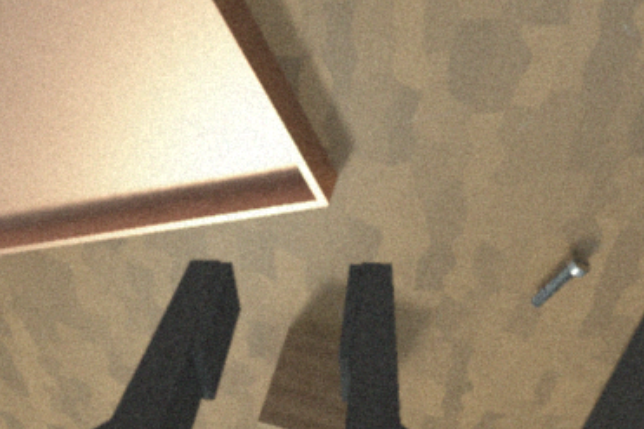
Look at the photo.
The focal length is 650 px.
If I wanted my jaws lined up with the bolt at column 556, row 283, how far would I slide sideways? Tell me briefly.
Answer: From here, 6.6 cm to the right.
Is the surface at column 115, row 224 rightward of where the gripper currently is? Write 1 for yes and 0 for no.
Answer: 0
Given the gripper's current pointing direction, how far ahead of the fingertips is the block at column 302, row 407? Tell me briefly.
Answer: 6.2 cm forward.
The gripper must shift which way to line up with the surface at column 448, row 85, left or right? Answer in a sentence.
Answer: I'd say right.
